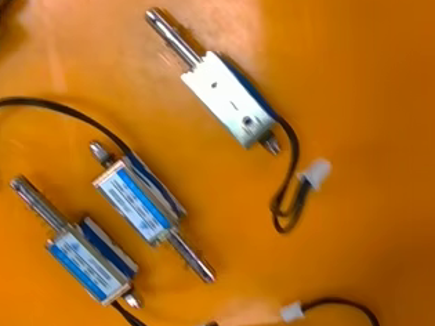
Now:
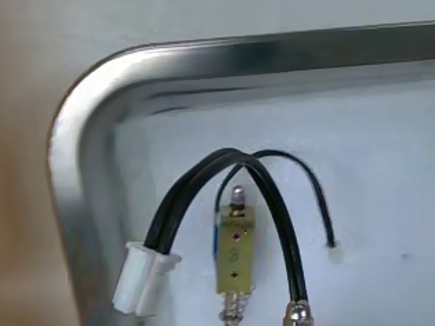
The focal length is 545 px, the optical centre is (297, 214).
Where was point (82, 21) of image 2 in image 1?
out of view
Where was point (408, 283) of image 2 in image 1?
out of view
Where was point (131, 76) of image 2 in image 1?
out of view
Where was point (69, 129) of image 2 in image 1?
out of view
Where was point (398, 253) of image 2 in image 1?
out of view
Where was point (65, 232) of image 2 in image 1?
out of view
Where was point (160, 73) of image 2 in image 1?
out of view
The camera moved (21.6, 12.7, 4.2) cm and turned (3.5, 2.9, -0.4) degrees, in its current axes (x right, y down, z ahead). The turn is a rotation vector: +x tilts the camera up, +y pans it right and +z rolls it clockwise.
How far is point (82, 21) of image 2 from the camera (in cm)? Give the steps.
Match in image 1: out of view, so can't triangulate
Depth by eye ≈ 18.9 cm
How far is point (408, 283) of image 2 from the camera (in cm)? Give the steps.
Match in image 1: out of view, so can't triangulate
Depth by eye ≈ 22.5 cm
